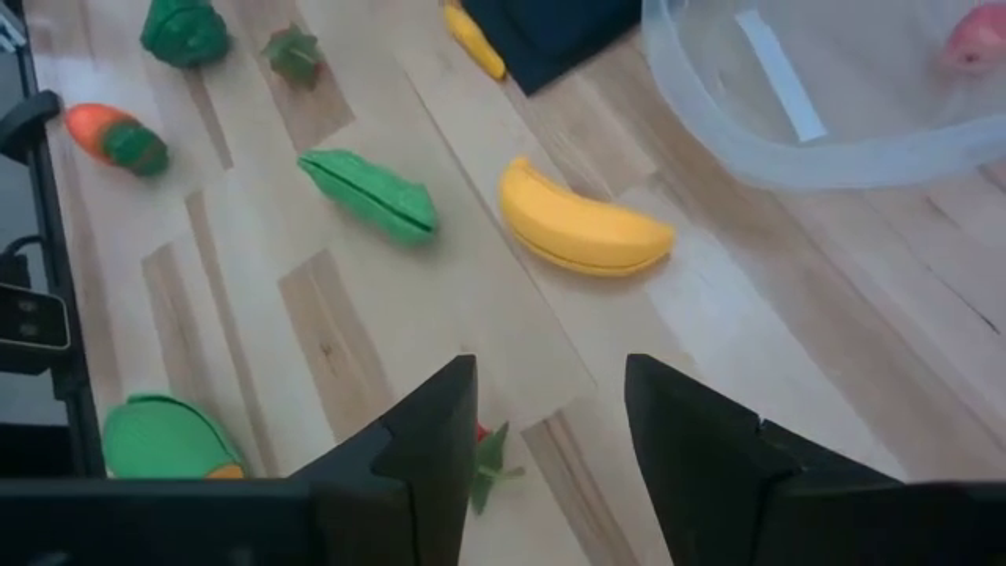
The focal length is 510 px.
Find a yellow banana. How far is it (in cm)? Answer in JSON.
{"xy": [588, 235], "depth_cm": 24.0}
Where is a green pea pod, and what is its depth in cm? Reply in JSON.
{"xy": [389, 203], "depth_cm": 27.7}
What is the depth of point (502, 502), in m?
0.24
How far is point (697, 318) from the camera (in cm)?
24.6
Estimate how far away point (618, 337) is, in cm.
25.3
